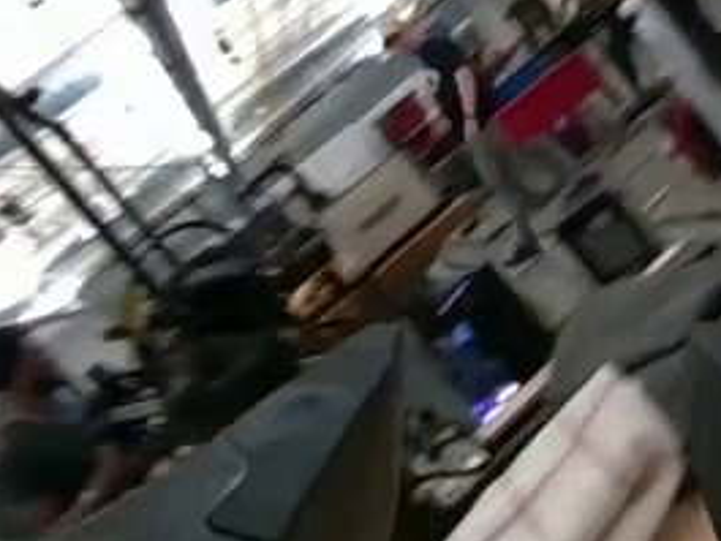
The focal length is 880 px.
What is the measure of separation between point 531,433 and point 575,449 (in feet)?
0.856

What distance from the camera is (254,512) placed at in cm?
6.3

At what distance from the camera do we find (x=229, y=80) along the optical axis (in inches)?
208.87

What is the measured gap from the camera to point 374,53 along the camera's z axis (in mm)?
5300

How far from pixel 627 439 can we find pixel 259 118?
195.99 inches

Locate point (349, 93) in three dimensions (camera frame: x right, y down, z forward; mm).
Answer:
(-47, -1069, 5283)

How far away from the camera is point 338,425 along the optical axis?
7.6 centimetres

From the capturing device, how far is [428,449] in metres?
0.894

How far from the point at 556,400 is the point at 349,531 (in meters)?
0.584

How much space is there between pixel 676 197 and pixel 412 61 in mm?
1868

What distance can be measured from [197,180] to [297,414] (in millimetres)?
5316

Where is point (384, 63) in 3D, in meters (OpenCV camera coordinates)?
(0.164, -1.252, 5.263)

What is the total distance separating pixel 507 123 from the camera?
169.16 inches

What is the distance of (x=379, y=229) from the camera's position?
8.085 ft

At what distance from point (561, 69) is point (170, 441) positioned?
390.5cm

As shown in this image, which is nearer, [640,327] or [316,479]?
[316,479]

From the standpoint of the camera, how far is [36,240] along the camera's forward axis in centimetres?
484.3

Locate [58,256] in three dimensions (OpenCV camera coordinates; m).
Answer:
(-1.561, -0.083, 4.855)

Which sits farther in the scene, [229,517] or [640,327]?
[640,327]

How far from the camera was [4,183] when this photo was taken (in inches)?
190.46
